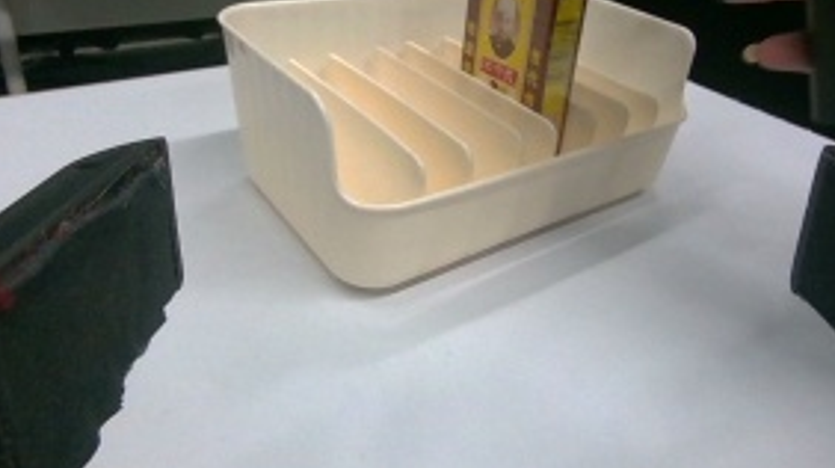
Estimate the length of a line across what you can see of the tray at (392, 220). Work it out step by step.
Actual size ≈ 24.4 cm
Edge pixels: (243, 152), (686, 114)
Apparent size = √((686 - 243)² + (152 - 114)²) = 445 px
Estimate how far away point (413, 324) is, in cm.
26.7
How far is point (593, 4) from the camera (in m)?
0.408
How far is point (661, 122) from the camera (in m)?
0.346
